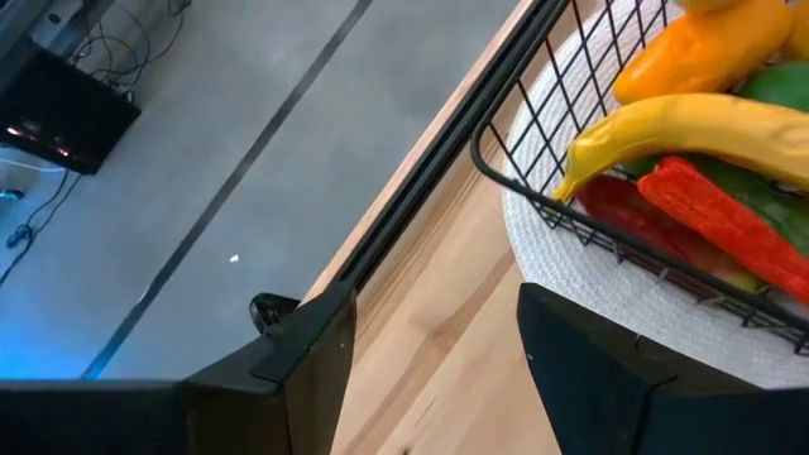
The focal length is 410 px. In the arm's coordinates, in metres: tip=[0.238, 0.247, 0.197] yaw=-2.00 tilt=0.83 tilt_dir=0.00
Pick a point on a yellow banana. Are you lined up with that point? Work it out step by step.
Yellow banana: at (735, 128)
Where the gripper would land if lowered vertically: (545, 360)
Error right in the picture ~ 0.122 m
Error up in the picture ~ 0.111 m
Picture right, in the arm's axes = (cos(yaw), sin(yaw)) = (cos(-2.00), sin(-2.00)) = (-0.416, -0.909)
Picture up, in the arm's axes = (-sin(yaw), cos(yaw)) = (0.909, -0.416)
Move = error right * picture right + error up * picture up = 0.122 * (-0.416, -0.909) + 0.111 * (0.909, -0.416) = (0.050, -0.157) m
New position = tip + move = (0.238, 0.247) + (0.050, -0.157) = (0.288, 0.090) m
Distance to move = sqrt(0.050**2 + (-0.157)**2) = 0.165 m
Lined up (within 0.02 m)? 0.165 >= 0.02, so no
